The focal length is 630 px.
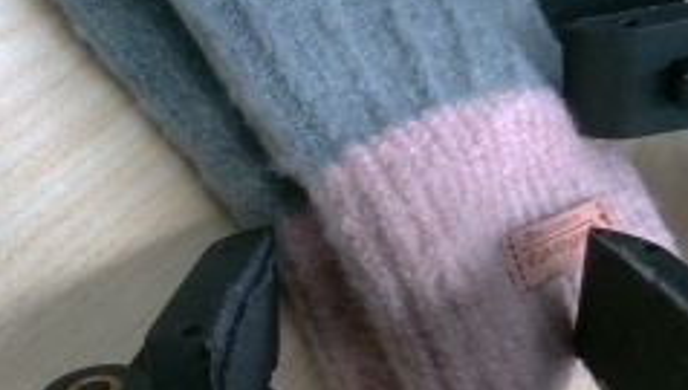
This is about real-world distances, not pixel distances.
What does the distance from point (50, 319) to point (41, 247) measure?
0.035 feet

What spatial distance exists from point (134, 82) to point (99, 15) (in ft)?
0.036

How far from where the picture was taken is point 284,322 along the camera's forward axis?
11.1 centimetres

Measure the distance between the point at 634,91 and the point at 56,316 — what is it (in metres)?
0.107

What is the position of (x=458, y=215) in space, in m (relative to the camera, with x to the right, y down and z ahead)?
(0.020, 0.004, 0.106)

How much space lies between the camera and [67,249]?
0.310ft

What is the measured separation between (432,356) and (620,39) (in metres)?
0.067

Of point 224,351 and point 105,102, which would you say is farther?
point 105,102

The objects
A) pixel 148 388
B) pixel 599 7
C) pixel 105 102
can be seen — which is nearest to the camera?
pixel 148 388

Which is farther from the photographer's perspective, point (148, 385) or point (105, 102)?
point (105, 102)

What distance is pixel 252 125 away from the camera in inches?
4.10

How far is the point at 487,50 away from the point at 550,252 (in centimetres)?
4.0

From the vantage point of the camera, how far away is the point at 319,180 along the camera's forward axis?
0.332 ft

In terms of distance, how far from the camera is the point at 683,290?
73 mm

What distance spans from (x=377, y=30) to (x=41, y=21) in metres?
0.054

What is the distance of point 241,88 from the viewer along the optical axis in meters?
0.102

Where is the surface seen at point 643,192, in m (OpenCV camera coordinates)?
(0.065, -0.001, 0.133)

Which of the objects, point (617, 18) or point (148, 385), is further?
point (617, 18)

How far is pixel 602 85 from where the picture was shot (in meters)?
0.120

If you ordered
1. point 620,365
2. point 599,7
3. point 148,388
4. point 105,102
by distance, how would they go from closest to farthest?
point 148,388 → point 620,365 → point 105,102 → point 599,7

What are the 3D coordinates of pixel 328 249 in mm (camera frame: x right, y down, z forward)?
(-3, 9, 104)

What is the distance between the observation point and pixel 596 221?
0.394ft

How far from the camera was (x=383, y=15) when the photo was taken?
111 mm
